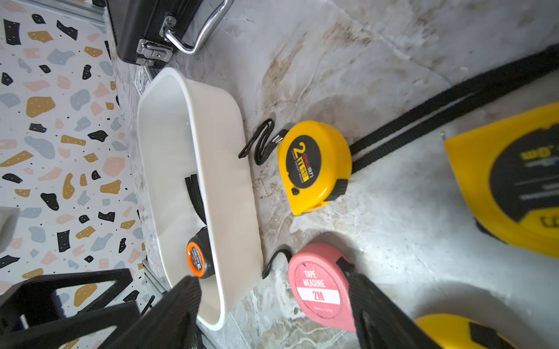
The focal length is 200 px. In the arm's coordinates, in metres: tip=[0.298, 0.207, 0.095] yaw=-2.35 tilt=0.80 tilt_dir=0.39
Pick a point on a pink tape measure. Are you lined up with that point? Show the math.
Pink tape measure: pixel (319, 282)
Spot straight below the gripper: (348, 229)
Gap right in the image ≈ -0.012 m
Gap up in the image ≈ -0.039 m
Image right, in the arm's axes = (cos(yaw), sin(yaw)) = (cos(-2.35), sin(-2.35)) = (-0.703, -0.711)
Image up, in the arm's axes = (-sin(yaw), cos(yaw)) = (0.711, -0.703)
Move = gap right · image right + gap up · image up = -0.012 · (-0.703, -0.711) + (-0.039) · (0.711, -0.703) = (-0.019, 0.036) m
Goal = tip + move = (0.298, 0.207) + (-0.019, 0.036) = (0.279, 0.243) m
Distance to move = √((-0.019)² + 0.036²) = 0.041 m
Lined up (within 0.02 m)? 0.041 ≥ 0.02, so no
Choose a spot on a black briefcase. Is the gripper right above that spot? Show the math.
Black briefcase: pixel (150, 23)
Spot straight below the gripper: (348, 229)
Gap right in the image ≈ -0.232 m
Gap up in the image ≈ 0.188 m
Image right, in the arm's axes = (cos(yaw), sin(yaw)) = (cos(-2.35), sin(-2.35)) = (-0.703, -0.711)
Image up, in the arm's axes = (-sin(yaw), cos(yaw)) = (0.711, -0.703)
Move = gap right · image right + gap up · image up = -0.232 · (-0.703, -0.711) + 0.188 · (0.711, -0.703) = (0.297, 0.033) m
Goal = tip + move = (0.298, 0.207) + (0.297, 0.033) = (0.595, 0.240) m
Distance to move = √(0.297² + 0.033²) = 0.299 m
Lined up (within 0.02 m)? 0.299 ≥ 0.02, so no
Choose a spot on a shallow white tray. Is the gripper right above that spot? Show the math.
Shallow white tray: pixel (210, 132)
Spot straight below the gripper: (348, 229)
Gap right in the image ≈ -0.110 m
Gap up in the image ≈ 0.069 m
Image right, in the arm's axes = (cos(yaw), sin(yaw)) = (cos(-2.35), sin(-2.35)) = (-0.703, -0.711)
Image up, in the arm's axes = (-sin(yaw), cos(yaw)) = (0.711, -0.703)
Move = gap right · image right + gap up · image up = -0.110 · (-0.703, -0.711) + 0.069 · (0.711, -0.703) = (0.126, 0.030) m
Goal = tip + move = (0.298, 0.207) + (0.126, 0.030) = (0.424, 0.237) m
Distance to move = √(0.126² + 0.030²) = 0.130 m
Lined up (within 0.02 m)? 0.130 ≥ 0.02, so no
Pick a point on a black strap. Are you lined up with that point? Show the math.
Black strap: pixel (193, 187)
Spot straight below the gripper: (348, 229)
Gap right in the image ≈ -0.241 m
Gap up in the image ≈ -0.009 m (as if seen from straight overhead; perspective puts the point's pixel above the landing spot)
Image right, in the arm's axes = (cos(yaw), sin(yaw)) = (cos(-2.35), sin(-2.35)) = (-0.703, -0.711)
Image up, in the arm's axes = (-sin(yaw), cos(yaw)) = (0.711, -0.703)
Move = gap right · image right + gap up · image up = -0.241 · (-0.703, -0.711) + (-0.009) · (0.711, -0.703) = (0.163, 0.178) m
Goal = tip + move = (0.298, 0.207) + (0.163, 0.178) = (0.461, 0.385) m
Distance to move = √(0.163² + 0.178²) = 0.241 m
Lined up (within 0.02 m)? 0.241 ≥ 0.02, so no
